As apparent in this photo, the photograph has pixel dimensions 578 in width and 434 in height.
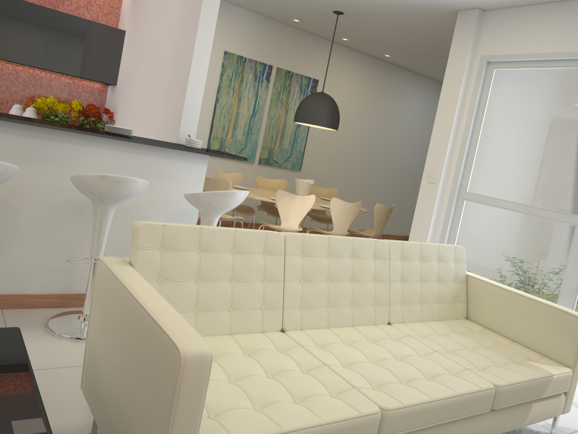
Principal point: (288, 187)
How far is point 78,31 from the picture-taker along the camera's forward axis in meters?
5.68

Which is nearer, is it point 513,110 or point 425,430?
point 425,430

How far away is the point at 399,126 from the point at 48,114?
606cm

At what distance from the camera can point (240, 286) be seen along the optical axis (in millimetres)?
2407

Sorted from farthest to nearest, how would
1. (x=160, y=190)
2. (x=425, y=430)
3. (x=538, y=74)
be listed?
(x=538, y=74) → (x=160, y=190) → (x=425, y=430)

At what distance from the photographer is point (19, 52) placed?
538cm

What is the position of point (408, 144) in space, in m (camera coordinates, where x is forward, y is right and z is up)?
(9.56, 2.28, 0.81)

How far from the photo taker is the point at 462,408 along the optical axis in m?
2.24

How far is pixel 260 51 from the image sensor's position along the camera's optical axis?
7417mm

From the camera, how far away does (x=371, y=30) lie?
23.0 feet

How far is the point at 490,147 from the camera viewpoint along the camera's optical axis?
515 cm

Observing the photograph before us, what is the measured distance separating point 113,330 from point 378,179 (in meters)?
7.75

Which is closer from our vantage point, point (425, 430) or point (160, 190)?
point (425, 430)

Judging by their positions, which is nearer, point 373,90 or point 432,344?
point 432,344

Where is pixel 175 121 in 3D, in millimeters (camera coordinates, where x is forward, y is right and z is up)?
(4409, -1004, 579)

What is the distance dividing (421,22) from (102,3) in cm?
391

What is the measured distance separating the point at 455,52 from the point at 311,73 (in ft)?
9.75

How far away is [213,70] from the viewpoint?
23.1ft

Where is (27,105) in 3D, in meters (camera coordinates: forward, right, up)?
(5.83, -3.05, 0.95)

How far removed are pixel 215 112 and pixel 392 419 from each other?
18.9 feet

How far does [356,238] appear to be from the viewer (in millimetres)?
2897

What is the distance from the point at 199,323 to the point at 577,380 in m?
2.25

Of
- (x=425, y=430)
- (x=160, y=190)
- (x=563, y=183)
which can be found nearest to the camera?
(x=425, y=430)
